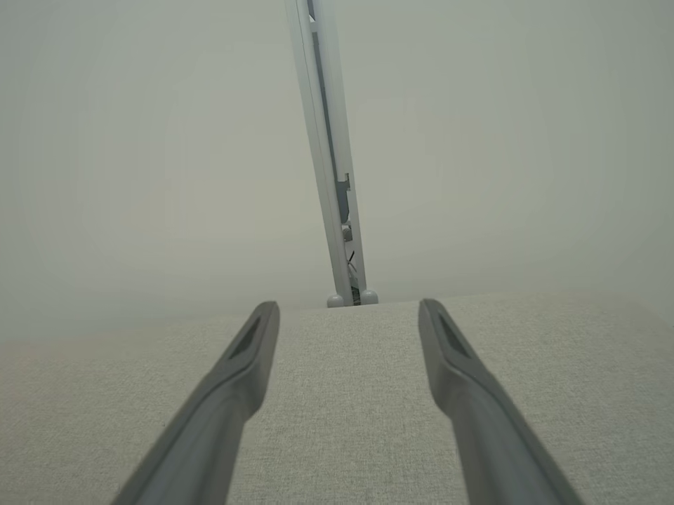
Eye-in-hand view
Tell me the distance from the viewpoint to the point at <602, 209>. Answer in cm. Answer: 66.6 centimeters
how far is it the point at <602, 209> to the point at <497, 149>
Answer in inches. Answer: 9.7 inches
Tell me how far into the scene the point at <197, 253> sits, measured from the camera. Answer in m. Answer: 0.758 meters
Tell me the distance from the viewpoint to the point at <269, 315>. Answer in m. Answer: 0.097 meters
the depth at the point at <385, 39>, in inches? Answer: 23.5 inches
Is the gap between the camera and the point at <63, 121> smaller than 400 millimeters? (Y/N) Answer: N
